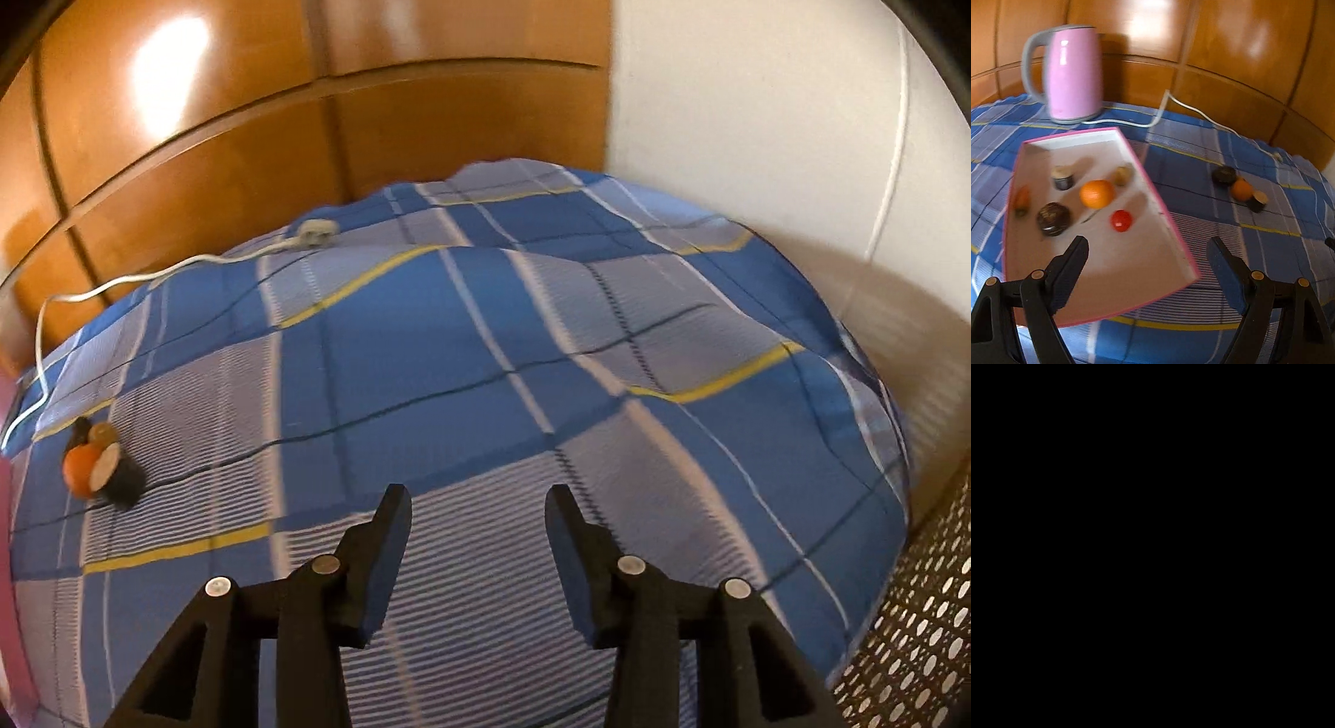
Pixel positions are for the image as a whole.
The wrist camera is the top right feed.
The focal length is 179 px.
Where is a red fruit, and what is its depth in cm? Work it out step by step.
Location: (1121, 220)
Edge pixels: (1114, 211), (1128, 229)
Span in the image = sqrt((1128 - 1114)^2 + (229 - 211)^2) = 23 px
Actual span: about 2.5 cm
Distance = focal length * actual span / span in the image = 179 * 2.5 / 23 = 19.5 cm
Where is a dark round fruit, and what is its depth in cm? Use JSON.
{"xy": [1053, 223], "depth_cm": 17.3}
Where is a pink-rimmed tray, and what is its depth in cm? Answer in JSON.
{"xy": [1174, 230], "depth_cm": 18.7}
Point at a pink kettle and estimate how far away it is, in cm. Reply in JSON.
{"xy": [1073, 74], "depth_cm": 30.0}
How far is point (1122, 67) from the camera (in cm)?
44.1
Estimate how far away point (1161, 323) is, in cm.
14.0
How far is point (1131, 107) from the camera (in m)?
0.475
